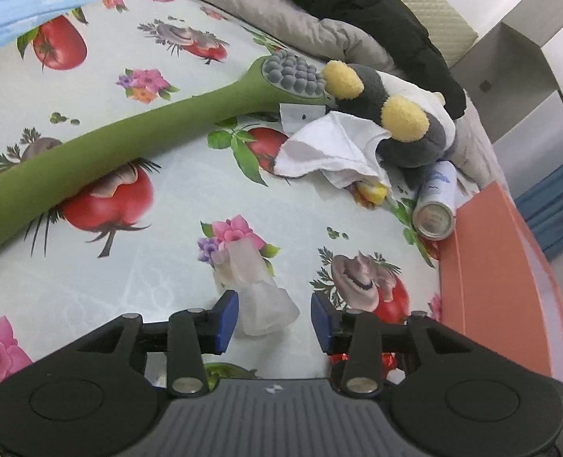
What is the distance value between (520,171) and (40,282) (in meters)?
2.536

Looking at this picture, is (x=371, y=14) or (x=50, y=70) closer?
(x=50, y=70)

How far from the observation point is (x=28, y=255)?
0.116 meters

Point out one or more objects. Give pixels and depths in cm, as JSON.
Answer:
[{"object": "orange tray", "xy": [505, 265], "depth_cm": 24.9}, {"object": "spray can", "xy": [436, 201], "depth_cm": 33.7}, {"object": "black jacket", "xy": [390, 24], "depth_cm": 45.9}]

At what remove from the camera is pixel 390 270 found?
0.938 ft

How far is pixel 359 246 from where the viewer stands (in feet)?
0.905

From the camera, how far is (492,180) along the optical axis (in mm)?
723

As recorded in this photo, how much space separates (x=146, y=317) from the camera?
0.464ft

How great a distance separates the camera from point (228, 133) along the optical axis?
257mm

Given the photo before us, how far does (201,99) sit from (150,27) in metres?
0.186

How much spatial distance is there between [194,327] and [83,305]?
0.085m

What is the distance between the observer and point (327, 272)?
0.235 m

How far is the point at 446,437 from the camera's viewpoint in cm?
3.8

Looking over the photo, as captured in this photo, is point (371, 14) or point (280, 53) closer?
point (280, 53)

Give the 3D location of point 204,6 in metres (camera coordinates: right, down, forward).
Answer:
(-0.128, -0.375, 0.383)

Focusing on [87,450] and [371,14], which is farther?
[371,14]

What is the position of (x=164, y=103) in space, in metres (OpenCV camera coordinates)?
(-0.104, -0.113, 0.234)

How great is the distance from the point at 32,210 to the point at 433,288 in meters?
0.384
